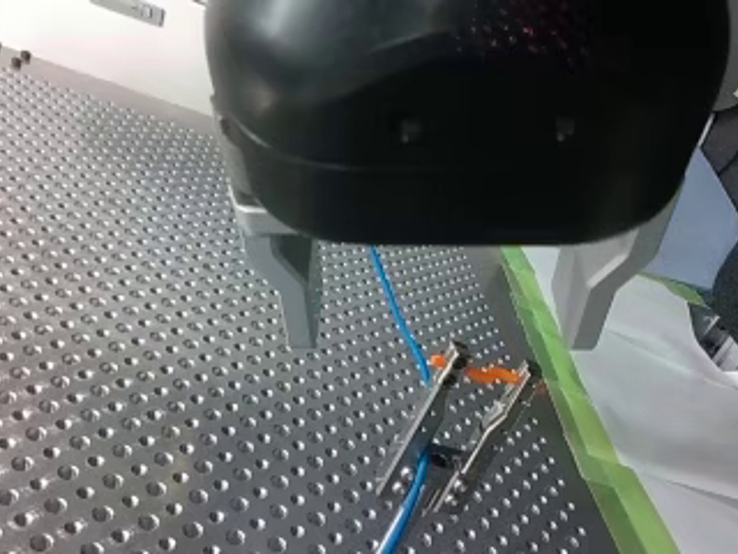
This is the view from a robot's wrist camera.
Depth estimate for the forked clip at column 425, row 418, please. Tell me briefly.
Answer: The camera is 217mm from the forked clip at column 425, row 418.
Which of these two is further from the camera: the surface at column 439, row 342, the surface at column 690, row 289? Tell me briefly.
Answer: It's the surface at column 690, row 289.
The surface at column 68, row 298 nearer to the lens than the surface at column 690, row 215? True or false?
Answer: True
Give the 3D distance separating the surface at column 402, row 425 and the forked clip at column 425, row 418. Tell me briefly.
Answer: Close to 236mm.
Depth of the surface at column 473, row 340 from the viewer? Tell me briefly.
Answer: Close to 584mm.
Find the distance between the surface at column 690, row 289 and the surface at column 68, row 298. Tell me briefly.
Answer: Looks like 835mm.
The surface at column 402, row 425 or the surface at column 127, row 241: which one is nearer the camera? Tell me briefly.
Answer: That's the surface at column 402, row 425.
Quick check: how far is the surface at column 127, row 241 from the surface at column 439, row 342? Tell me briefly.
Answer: My estimate is 248mm.
